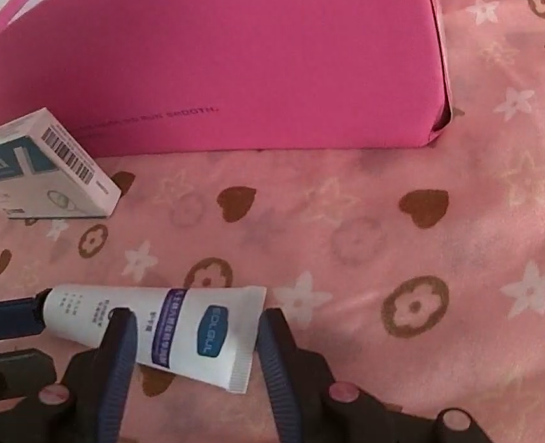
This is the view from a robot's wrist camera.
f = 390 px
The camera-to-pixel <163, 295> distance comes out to 13.5 centimetres.
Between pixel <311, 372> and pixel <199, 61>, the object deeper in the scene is pixel <199, 61>.
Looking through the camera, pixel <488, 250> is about 11.3 centimetres away.
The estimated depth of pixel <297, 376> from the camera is 8.6 centimetres.
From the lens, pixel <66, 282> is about 17.8 centimetres away.
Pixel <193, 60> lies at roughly 13.5 centimetres from the camera.
